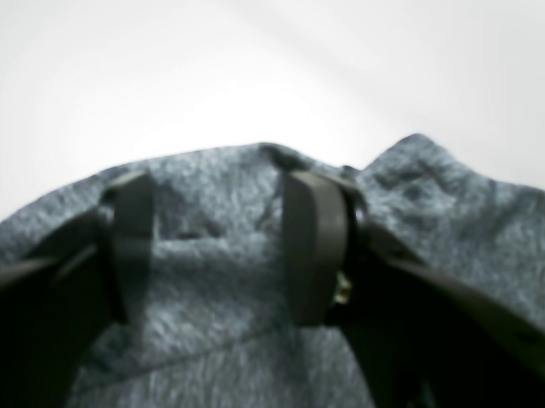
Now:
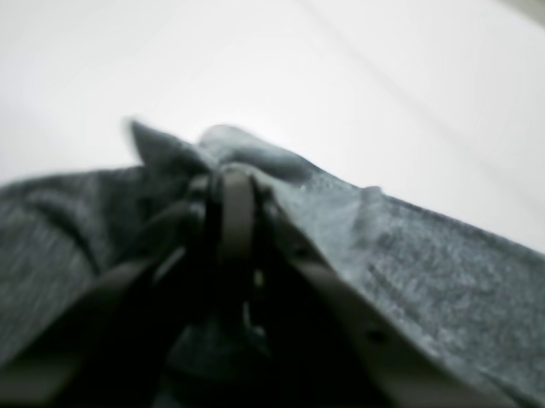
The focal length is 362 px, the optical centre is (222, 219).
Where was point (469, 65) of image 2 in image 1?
[533, 27]
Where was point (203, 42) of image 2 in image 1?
[66, 114]
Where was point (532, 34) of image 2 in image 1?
out of view
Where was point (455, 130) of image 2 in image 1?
[516, 164]
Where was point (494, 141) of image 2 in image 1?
out of view
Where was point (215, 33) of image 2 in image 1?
[86, 91]
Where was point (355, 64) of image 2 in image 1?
[321, 82]
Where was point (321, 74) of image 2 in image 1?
[261, 119]
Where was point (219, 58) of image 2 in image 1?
[91, 135]
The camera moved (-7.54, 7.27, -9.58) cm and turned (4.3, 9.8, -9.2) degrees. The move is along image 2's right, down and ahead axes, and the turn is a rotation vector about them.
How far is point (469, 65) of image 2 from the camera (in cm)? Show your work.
Match in image 1: (533, 27)
Lens distortion: too large to triangulate
Estimated depth ≈ 30.5 cm
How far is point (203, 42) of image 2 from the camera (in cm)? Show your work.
Match in image 1: (66, 114)
Lens distortion: small
Without the rotation = (66, 114) rotated by (-4.3, -9.8, 9.2) degrees = (10, 105)
Parallax in x = 10 - 203 = -193 px
Pixels from centre = 10 - 222 = -212 px
Depth = (focal length * move right - pixels from centre * move ahead) / parallax = (362 * (-7.54) - (-212) * (-9.58)) / (-193) = (-2729.48 - 2030.96) / (-193) = -4760.44 / (-193) = 24.7 cm
